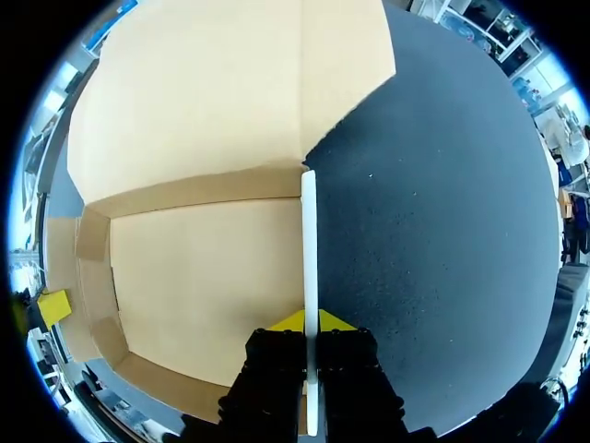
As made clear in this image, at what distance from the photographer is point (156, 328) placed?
105 mm

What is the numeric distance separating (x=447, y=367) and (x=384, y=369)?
0.068 meters

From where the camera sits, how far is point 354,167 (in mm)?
113

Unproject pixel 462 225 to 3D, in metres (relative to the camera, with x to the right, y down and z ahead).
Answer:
(0.113, -0.008, 0.111)

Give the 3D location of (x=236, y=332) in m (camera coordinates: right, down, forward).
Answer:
(-0.045, 0.060, 0.105)

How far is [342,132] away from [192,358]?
0.193 meters

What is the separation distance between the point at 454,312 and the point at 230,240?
0.166m

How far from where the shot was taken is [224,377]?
4.06 inches

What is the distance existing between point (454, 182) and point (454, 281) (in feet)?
0.242

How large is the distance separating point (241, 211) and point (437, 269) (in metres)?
0.132

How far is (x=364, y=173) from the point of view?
11.3 centimetres

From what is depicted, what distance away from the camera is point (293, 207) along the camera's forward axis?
10.7cm

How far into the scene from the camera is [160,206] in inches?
4.17

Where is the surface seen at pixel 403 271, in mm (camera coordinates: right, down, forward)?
(59, 22, 110)

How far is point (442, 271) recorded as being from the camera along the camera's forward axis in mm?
109

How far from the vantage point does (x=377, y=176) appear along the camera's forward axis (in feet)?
0.369

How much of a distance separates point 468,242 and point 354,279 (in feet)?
0.315

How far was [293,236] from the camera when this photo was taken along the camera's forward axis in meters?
0.107
